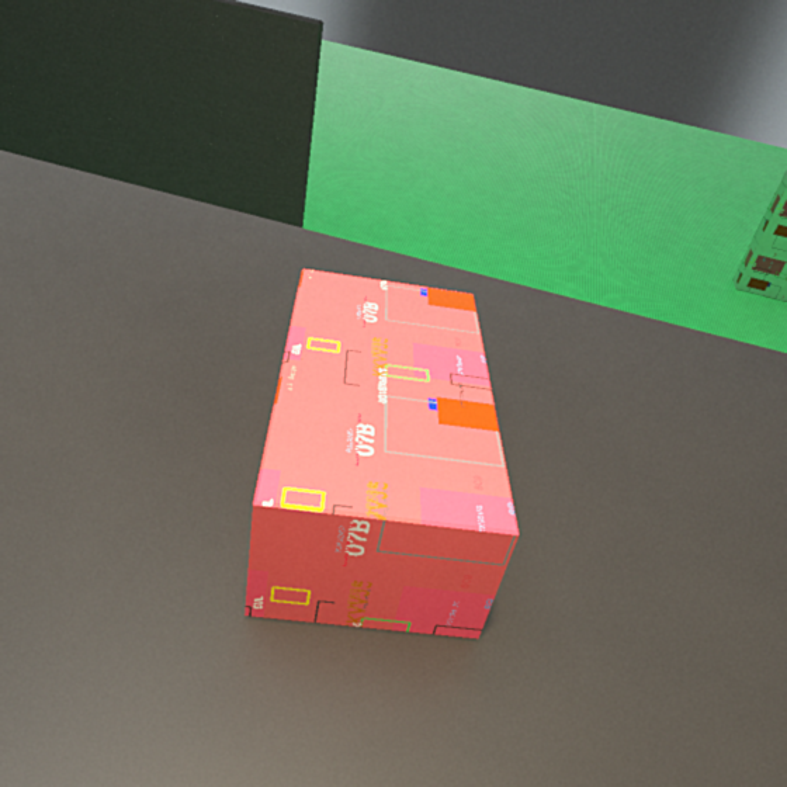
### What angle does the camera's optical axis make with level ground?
36 deg

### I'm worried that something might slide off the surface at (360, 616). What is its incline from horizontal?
90 deg

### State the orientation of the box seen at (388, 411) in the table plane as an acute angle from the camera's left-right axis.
90 deg

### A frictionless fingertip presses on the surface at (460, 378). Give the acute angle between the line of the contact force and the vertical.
0 deg

